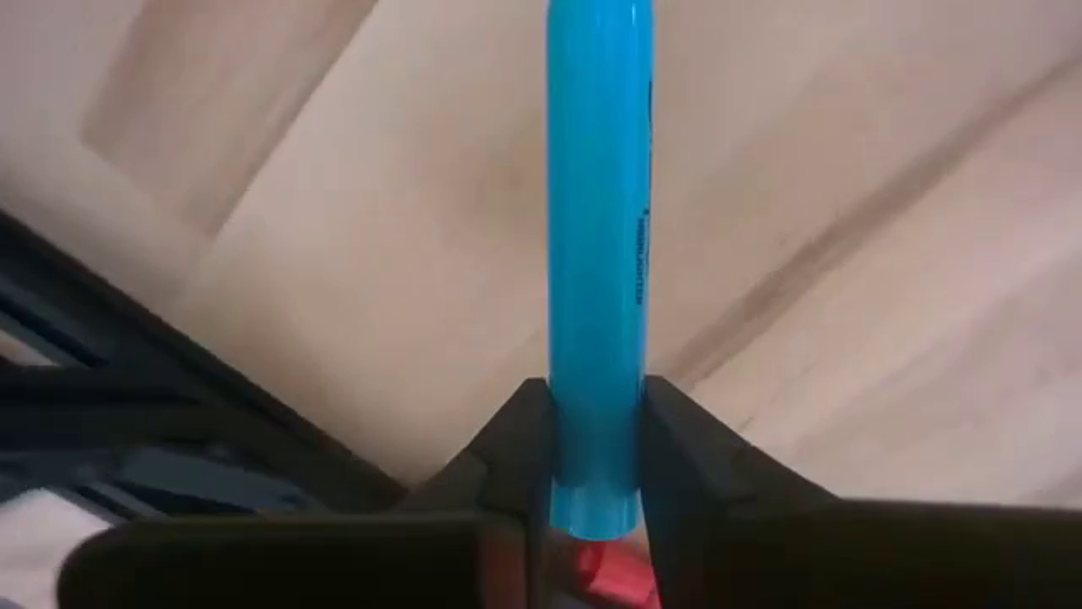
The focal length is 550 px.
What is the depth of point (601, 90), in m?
0.080
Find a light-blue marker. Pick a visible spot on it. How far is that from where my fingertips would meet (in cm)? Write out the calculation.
Where the fingertips would meet: at (588, 402), depth: about 10.9 cm
Light-blue marker: at (595, 202), depth: about 8.3 cm
Forward = object depth - fingertip depth = 8.3 - 10.9 = -2.6 cm
Right of the fingertips: about -0.1 cm
Down from the fingertips: about -3.5 cm
Straight-line distance = sqrt(forward^2 + right^2 + down^2) = sqrt((-2.6)^2 + (-0.1)^2 + (-3.5)^2) = 4.4 cm
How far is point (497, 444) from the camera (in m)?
0.075
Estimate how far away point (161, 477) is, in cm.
16.7
